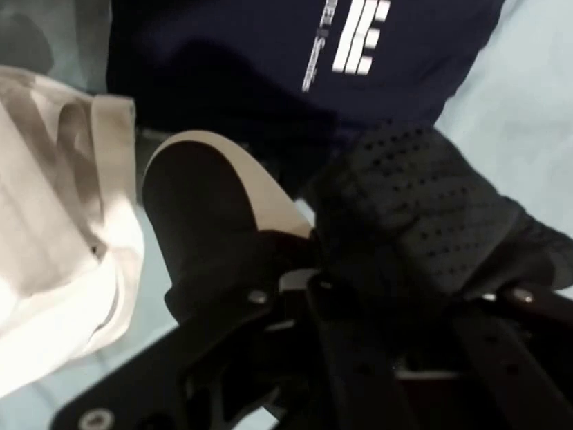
- lens-to-pixel column 382, row 280 distance: 11.5 cm
- pixel column 59, row 230 depth estimate: 30.8 cm
- pixel column 242, row 414/pixel column 56, row 246 closer to camera: Pixel column 242, row 414
- depth difference (pixel column 70, row 288 farther than pixel column 545, row 316): 21.1 cm
- pixel column 415, row 223 depth (from camera): 11.8 cm
